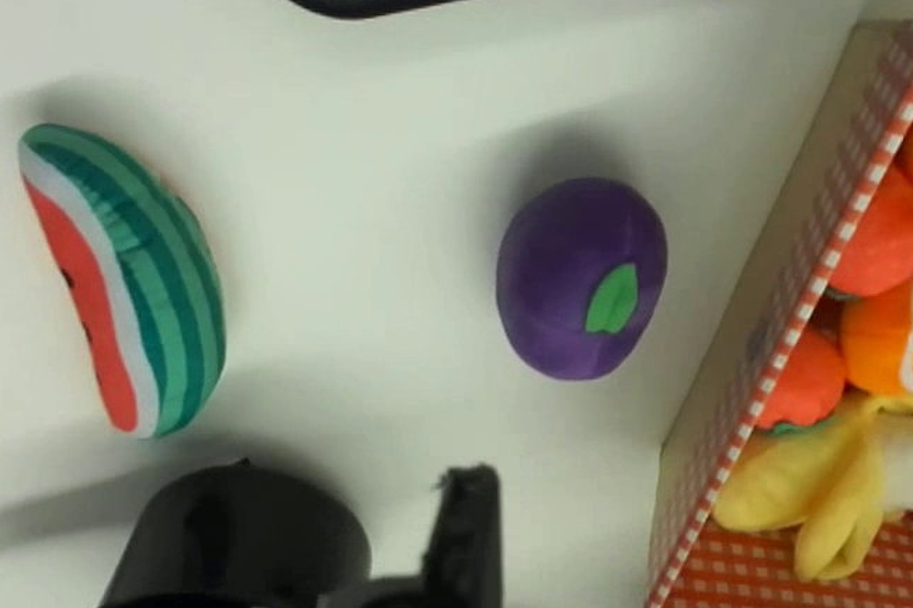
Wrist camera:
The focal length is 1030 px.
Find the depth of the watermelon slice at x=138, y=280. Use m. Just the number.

0.372

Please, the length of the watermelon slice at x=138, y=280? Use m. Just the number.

0.117

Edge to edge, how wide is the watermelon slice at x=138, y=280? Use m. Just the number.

0.051

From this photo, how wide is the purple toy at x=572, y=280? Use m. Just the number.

0.063

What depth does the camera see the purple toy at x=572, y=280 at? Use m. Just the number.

0.367

